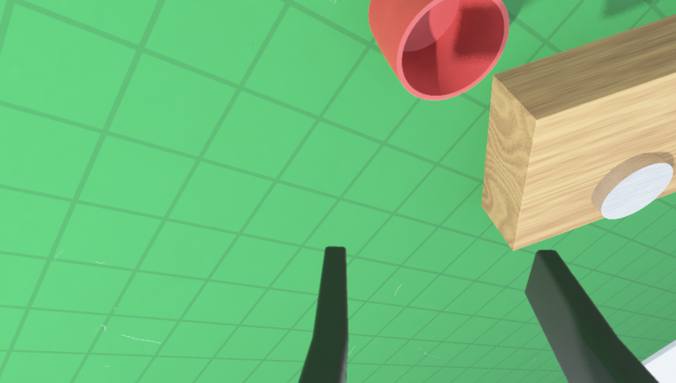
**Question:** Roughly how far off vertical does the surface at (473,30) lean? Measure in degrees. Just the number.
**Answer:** 3

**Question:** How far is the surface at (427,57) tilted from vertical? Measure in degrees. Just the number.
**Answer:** 4

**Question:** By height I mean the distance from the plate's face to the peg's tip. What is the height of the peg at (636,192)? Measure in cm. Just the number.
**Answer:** 1.0

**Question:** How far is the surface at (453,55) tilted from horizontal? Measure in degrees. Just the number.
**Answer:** 87

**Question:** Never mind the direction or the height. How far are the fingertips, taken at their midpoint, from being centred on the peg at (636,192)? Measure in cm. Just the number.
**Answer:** 21.8

